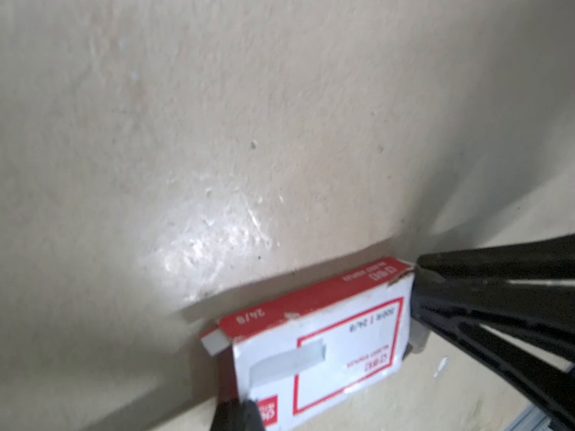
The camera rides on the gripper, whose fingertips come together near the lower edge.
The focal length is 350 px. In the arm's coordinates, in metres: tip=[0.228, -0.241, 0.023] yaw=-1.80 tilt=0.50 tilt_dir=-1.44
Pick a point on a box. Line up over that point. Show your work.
Box: pixel (340, 353)
Going straight down, the gripper lands at: (215, 394)
Offset right in the image ≈ 0.034 m
Offset up in the image ≈ 0.011 m
Image right, in the arm's axes = (cos(yaw), sin(yaw)) = (cos(-1.80), sin(-1.80)) = (-0.227, -0.974)
Image up, in the arm's axes = (-sin(yaw), cos(yaw)) = (0.974, -0.227)
Move = offset right × image right + offset up × image up = 0.034 × (-0.227, -0.974) + 0.011 × (0.974, -0.227) = (0.003, -0.036) m
Target = tip + move = (0.228, -0.241) + (0.003, -0.036) = (0.231, -0.277) m
Length of the move = √(0.003² + (-0.036)²) = 0.036 m
Lined up to begin with (within 0.02 m)? 0.036 ≥ 0.02, so no
